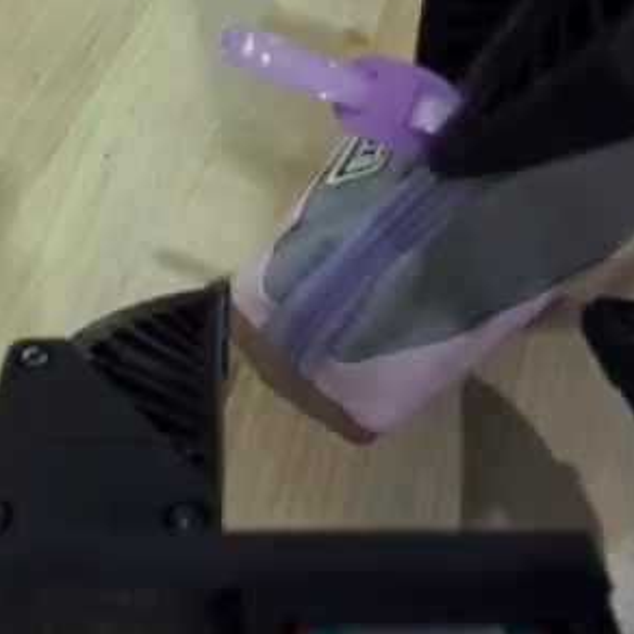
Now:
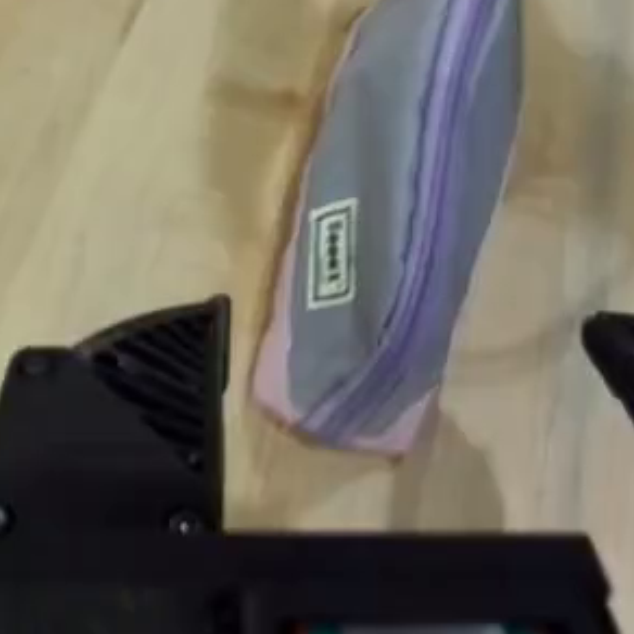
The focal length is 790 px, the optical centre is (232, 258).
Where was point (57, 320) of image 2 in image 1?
[73, 239]
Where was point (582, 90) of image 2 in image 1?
out of view
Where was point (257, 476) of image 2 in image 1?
[300, 438]
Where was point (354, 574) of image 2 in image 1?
on the gripper
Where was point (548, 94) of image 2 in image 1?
out of view
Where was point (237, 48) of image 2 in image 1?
out of view
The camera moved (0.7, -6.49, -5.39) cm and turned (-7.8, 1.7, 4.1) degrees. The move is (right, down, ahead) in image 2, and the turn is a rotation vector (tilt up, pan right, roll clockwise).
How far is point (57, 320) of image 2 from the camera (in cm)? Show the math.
Same point in image 1: (73, 239)
Lens distortion: small
Corrected for the turn = (73, 239) rotated by (7.8, -1.7, -4.1) degrees = (42, 143)
Shift in y = 143 - 320 = -177 px
Pixels from centre = 143 - 258 = -115 px
Depth = (focal length · move down - pixels from centre · move ahead) / shift = (790 · (-6.49) - (-115) · (-5.39)) / (-177) = (-5127.1 - 619.85) / (-177) = -5746.95 / (-177) = 32.5 cm
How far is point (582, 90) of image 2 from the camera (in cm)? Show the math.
Same point in image 1: out of view, so can't triangulate
Depth ≈ 39.9 cm
